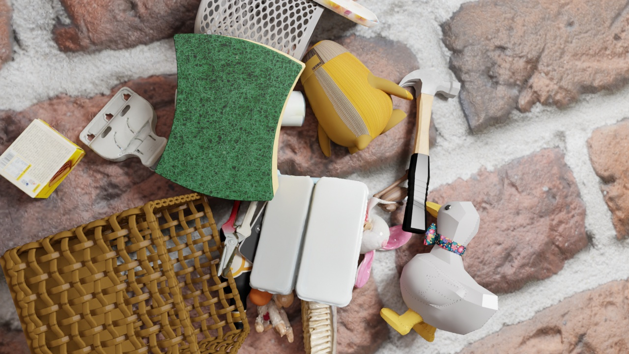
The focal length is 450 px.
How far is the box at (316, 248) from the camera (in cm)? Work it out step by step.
Edge pixels: (324, 176), (303, 300)
Real size across the line of sight ~ 20.9 cm
Size in the image = sqrt((324 - 303)**2 + (300 - 176)**2) = 126 px
Distance = focal length * real size / size in the image = 450 * 20.9 / 126 = 74.6 cm
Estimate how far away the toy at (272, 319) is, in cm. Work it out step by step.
Edge pixels: (291, 293), (291, 342)
Real size across the line of sight ~ 9.0 cm
Size in the image = 342 - 293 = 49 px
Distance = focal length * real size / size in the image = 450 * 9.0 / 49 = 82.7 cm
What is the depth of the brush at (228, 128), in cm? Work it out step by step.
Edge pixels: (240, 38), (208, 195)
Real size across the line of sight ~ 25.9 cm
Size in the image = sqrt((240 - 208)**2 + (195 - 38)**2) = 160 px
Distance = focal length * real size / size in the image = 450 * 25.9 / 160 = 72.8 cm
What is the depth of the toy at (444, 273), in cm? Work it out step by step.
Edge pixels: (454, 201), (455, 333)
Real size across the line of sight ~ 24.2 cm
Size in the image = sqrt((455 - 454)**2 + (333 - 201)**2) = 132 px
Distance = focal length * real size / size in the image = 450 * 24.2 / 132 = 82.5 cm
